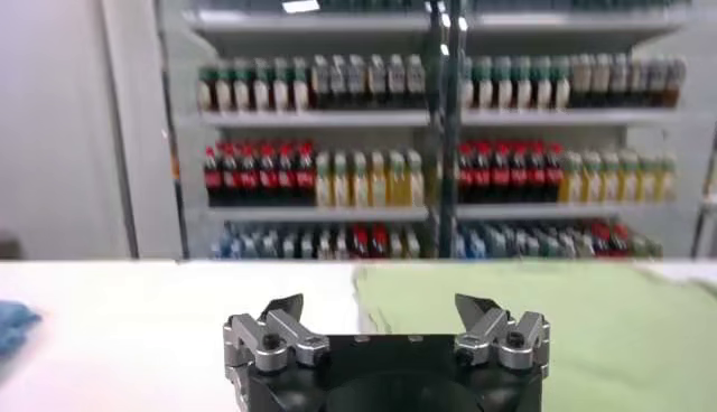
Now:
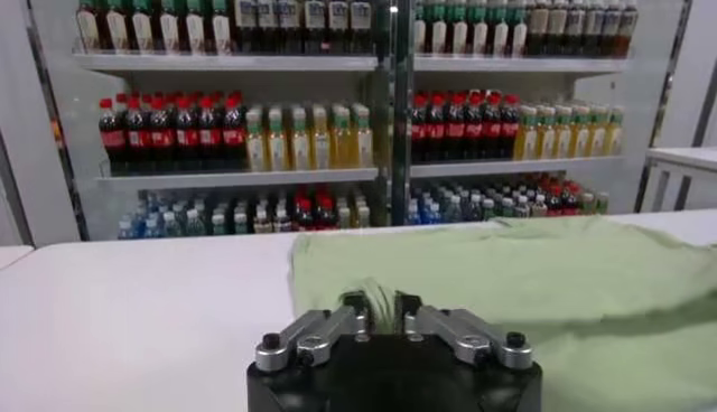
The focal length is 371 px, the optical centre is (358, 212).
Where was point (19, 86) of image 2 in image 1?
[143, 134]
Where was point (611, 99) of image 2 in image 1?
[663, 147]
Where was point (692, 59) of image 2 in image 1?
out of view
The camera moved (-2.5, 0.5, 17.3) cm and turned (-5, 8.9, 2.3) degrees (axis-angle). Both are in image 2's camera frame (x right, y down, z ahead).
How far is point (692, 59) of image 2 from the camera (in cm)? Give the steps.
Same point in image 1: out of view, so can't triangulate
Estimated depth ≈ 190.4 cm
